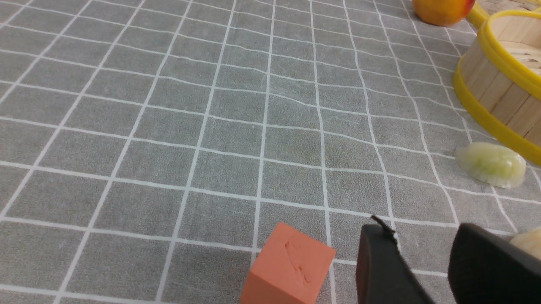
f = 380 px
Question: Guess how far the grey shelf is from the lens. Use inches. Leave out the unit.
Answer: not found

Question: Point to the orange cube, then give the depth in inches.
Answer: (x=289, y=265), 7.2 in

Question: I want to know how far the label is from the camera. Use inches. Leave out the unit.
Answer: no label visible

Question: Do you think the surface at (x=238, y=246) or the surface at (x=244, y=47) is closer to the camera?
Answer: surface at (x=238, y=246)

